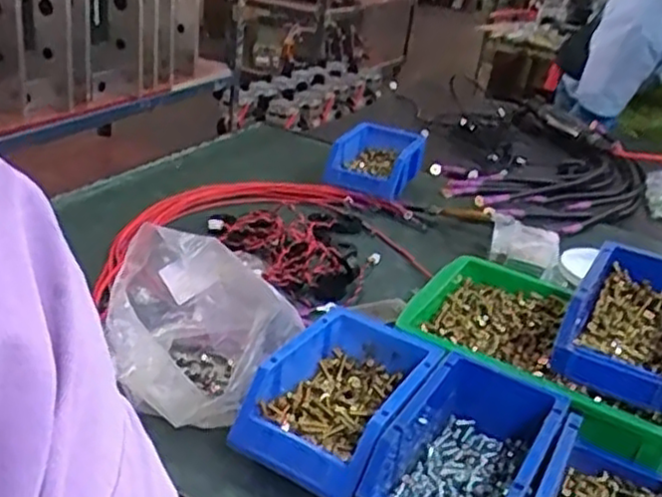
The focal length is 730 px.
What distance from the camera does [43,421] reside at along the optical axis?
192mm

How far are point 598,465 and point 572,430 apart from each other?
56 mm

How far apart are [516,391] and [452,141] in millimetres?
853

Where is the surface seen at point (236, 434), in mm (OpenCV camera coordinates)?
(-72, 142, 554)

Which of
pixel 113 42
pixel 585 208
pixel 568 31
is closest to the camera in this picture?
pixel 585 208

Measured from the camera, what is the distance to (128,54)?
2.017 meters

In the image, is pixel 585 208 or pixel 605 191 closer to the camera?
pixel 585 208

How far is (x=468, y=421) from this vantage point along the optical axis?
0.607 meters

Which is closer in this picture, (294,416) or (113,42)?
(294,416)

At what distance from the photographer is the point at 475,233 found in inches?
39.16

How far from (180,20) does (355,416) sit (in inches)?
73.35

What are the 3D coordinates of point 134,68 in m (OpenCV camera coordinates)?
(-0.545, -0.501, 2.030)

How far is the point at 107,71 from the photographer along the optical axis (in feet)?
6.497

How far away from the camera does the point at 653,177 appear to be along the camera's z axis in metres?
1.318

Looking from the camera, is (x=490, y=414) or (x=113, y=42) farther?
(x=113, y=42)

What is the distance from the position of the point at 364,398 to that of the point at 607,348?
20.9cm

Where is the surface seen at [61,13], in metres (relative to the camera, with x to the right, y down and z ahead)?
(-0.686, -0.597, 1.858)

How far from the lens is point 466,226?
3.295ft

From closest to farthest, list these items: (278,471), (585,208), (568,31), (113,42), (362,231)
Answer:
(278,471) < (362,231) < (585,208) < (113,42) < (568,31)

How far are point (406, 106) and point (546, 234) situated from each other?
0.738 m

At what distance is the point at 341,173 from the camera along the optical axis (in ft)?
3.473

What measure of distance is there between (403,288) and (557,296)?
0.197 metres

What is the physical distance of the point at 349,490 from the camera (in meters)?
0.510
